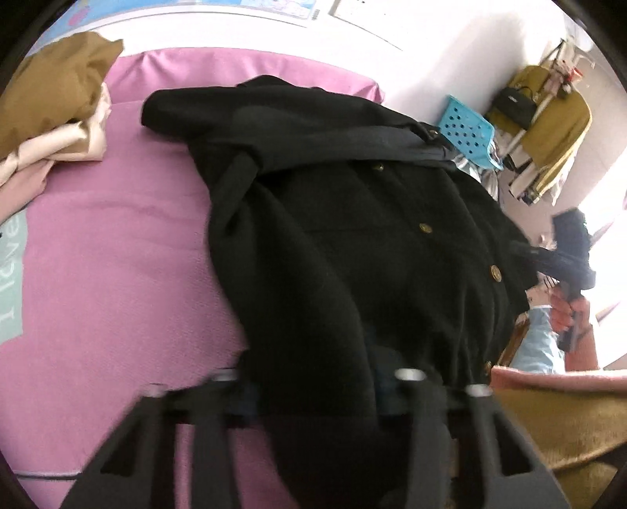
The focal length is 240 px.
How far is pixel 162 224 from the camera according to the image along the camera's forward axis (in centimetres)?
13.1

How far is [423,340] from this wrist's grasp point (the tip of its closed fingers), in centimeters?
7.1

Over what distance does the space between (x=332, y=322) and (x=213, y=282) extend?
7.2 cm

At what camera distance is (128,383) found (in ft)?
0.28

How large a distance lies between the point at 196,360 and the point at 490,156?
93.6cm

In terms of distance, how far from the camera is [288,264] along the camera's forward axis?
11.8 cm

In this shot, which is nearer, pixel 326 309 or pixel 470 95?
pixel 326 309

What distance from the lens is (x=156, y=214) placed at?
0.436 ft

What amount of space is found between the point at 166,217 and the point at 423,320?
17.9 cm

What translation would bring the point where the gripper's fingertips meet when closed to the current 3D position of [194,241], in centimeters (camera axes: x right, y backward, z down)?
(-7.1, -0.3, -5.2)

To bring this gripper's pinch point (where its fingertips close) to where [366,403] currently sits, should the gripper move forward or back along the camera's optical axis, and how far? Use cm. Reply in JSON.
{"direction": "back", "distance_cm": 5.8}

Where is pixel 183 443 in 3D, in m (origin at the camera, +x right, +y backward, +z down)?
(-0.059, -0.077, 0.081)

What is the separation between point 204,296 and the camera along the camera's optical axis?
4.80 inches

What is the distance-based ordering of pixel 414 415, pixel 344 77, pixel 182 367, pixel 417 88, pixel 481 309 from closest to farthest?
pixel 414 415, pixel 182 367, pixel 481 309, pixel 344 77, pixel 417 88

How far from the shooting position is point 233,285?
120mm

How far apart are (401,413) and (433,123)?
3.073 feet

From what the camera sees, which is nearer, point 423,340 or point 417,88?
point 423,340

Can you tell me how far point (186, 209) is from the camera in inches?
5.59

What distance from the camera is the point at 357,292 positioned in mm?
144

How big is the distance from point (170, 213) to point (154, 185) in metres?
0.04

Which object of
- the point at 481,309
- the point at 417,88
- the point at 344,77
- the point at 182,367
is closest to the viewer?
the point at 182,367

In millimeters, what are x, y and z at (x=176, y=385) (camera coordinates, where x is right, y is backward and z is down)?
(-67, -94, 57)

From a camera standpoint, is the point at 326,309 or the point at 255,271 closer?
the point at 326,309

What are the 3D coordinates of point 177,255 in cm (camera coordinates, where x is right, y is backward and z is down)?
(-7.9, -12.6, -0.8)

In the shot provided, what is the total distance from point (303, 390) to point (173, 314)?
0.08m

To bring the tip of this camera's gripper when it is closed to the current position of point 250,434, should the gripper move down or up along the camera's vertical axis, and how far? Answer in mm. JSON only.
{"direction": "down", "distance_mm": 45}

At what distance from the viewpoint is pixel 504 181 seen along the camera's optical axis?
0.93 metres
